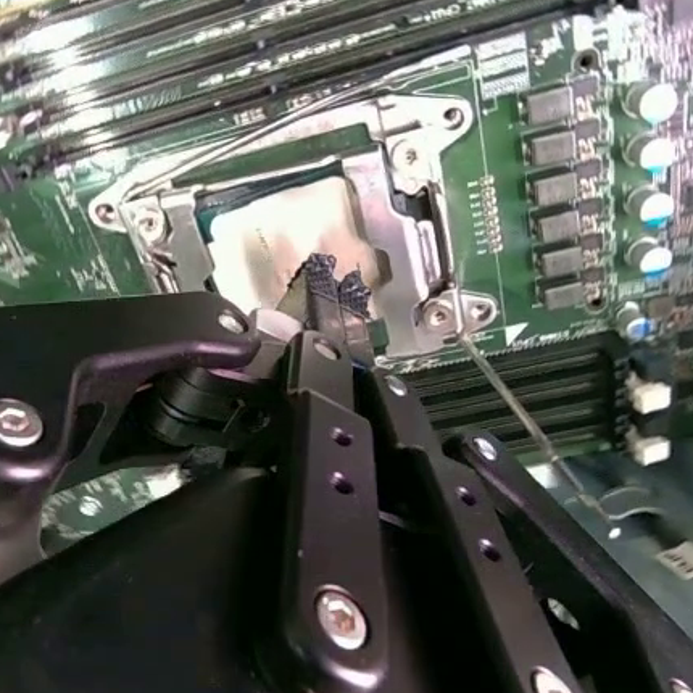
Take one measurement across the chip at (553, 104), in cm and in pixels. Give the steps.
True span ≈ 1.1 cm
Opposite edges: (525, 111), (572, 101)
Span in the image = √((572 − 525)² + (111 − 101)²) = 48 px
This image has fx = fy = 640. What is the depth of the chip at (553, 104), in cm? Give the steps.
Distance from the camera = focal length × true span / span in the image = 640 × 1.1 / 48 = 14.7 cm
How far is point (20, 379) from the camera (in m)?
0.08
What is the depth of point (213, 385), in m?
0.11
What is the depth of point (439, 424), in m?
0.20
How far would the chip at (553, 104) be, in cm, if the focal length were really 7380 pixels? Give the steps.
Distance from the camera = focal length × true span / span in the image = 7380 × 1.1 / 48 = 169.1 cm
